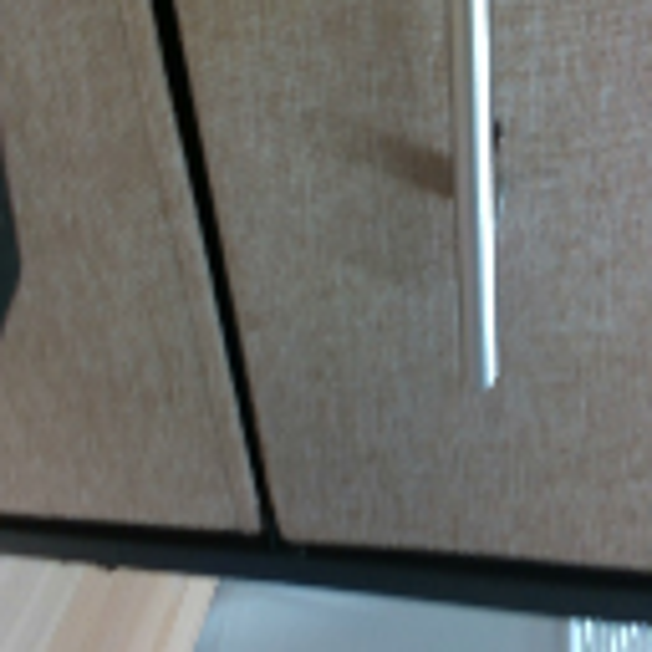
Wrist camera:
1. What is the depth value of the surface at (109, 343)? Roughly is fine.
Close to 27cm.
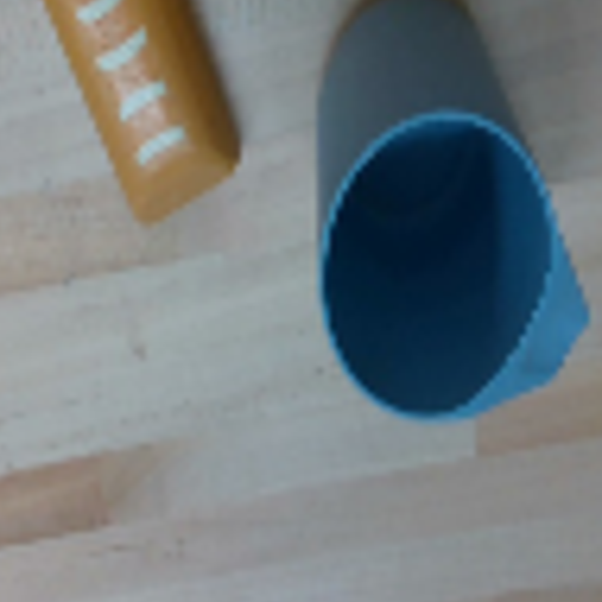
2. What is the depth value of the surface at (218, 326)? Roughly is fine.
Close to 37cm.
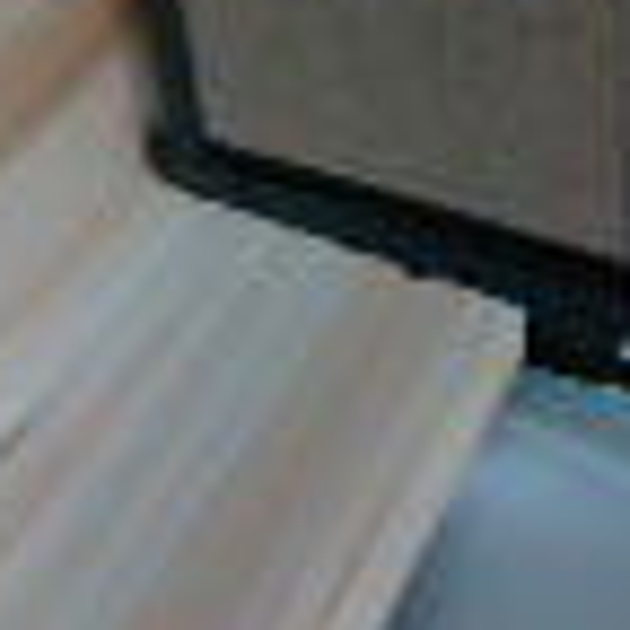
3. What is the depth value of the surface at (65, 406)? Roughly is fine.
Close to 46cm.
